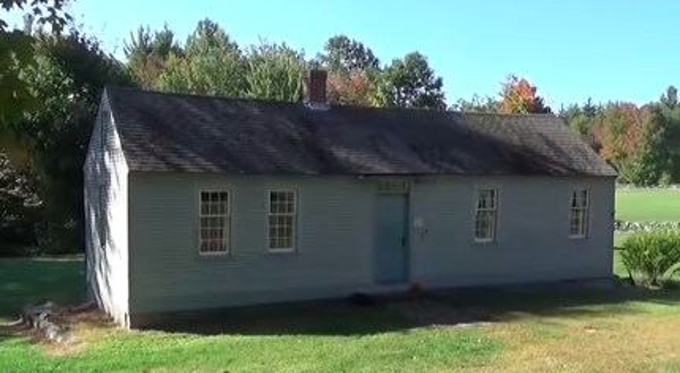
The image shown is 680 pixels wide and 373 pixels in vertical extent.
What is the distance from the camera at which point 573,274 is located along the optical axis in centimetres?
2128

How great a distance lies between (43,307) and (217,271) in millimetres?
4280

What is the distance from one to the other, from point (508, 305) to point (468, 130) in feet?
19.3

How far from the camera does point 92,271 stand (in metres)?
18.3

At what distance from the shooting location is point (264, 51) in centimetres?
5725

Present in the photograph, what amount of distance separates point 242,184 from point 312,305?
296 cm

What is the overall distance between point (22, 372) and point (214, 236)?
525 centimetres

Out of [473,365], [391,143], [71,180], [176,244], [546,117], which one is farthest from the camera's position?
[71,180]

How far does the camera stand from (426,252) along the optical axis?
62.1 ft

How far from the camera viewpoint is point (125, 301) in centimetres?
1552

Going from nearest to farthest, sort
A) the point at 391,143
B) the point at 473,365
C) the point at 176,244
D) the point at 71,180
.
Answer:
1. the point at 473,365
2. the point at 176,244
3. the point at 391,143
4. the point at 71,180

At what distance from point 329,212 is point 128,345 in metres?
5.59

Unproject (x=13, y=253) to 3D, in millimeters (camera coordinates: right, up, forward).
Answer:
(-13568, -2807, 34339)

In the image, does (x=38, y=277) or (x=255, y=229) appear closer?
(x=255, y=229)

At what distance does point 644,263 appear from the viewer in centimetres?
2334

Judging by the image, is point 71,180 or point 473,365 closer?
point 473,365

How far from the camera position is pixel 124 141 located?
15837mm

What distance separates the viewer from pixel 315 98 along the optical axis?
20304mm

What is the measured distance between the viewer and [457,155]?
20.0 metres

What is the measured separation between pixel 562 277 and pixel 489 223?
2885 millimetres

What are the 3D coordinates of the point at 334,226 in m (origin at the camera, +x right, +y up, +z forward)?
(-0.12, -0.89, 17.74)

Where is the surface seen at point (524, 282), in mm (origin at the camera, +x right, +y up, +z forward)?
(4712, -2447, 20380)

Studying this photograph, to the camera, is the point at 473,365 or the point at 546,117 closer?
the point at 473,365
